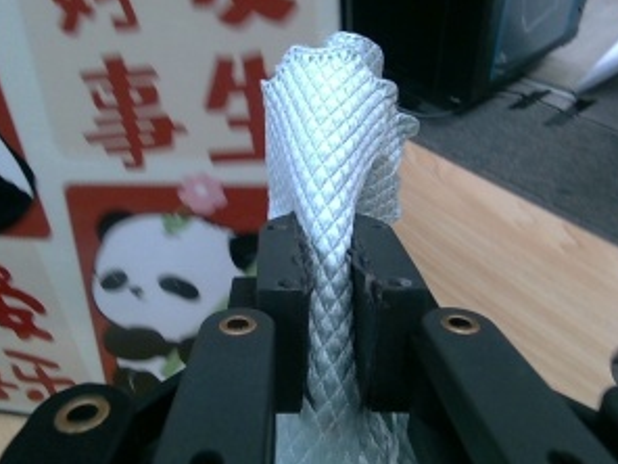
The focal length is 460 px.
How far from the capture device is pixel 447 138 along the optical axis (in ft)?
4.922

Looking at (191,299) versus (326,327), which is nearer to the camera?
(326,327)

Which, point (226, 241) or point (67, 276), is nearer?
point (226, 241)

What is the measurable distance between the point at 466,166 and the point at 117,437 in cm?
145.7

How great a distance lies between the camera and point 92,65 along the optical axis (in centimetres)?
17.6

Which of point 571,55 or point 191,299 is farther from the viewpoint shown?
point 571,55

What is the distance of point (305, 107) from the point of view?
0.355 feet

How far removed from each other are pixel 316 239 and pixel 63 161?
0.521ft

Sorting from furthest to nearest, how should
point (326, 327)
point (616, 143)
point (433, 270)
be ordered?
point (616, 143) → point (433, 270) → point (326, 327)

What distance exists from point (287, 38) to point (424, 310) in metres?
0.119

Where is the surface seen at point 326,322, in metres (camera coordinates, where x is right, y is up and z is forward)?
(0.003, -0.018, 0.091)

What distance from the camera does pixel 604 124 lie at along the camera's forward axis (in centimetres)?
145.4

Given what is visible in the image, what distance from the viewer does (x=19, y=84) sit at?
0.186 meters

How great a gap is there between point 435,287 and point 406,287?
0.289 metres

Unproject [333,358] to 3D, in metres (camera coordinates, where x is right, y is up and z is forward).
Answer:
(0.005, -0.025, 0.090)

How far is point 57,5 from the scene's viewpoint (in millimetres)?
167

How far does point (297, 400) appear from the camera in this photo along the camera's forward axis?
81 mm

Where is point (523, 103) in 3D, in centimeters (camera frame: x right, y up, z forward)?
(72.7, 43.7, 157.7)

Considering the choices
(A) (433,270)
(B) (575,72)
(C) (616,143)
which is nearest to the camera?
(A) (433,270)

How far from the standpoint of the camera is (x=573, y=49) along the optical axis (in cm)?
177.1

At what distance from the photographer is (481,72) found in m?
1.471

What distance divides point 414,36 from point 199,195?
4.727 ft

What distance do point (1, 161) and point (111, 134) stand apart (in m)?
0.065
